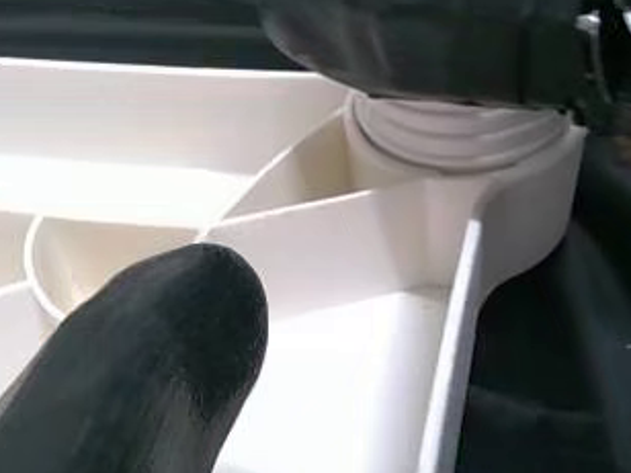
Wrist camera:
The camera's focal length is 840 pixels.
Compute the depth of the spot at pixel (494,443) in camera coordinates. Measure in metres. 0.150
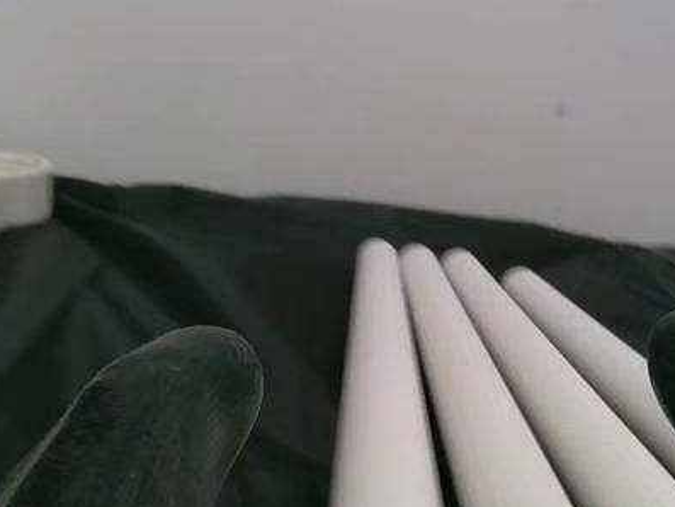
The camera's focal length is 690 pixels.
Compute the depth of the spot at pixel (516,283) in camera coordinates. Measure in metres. 0.418
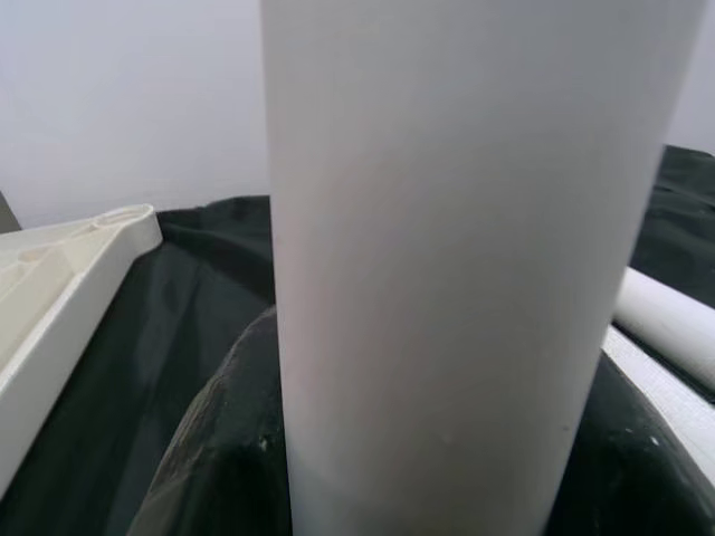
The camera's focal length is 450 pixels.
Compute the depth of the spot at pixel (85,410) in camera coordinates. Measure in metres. 0.233
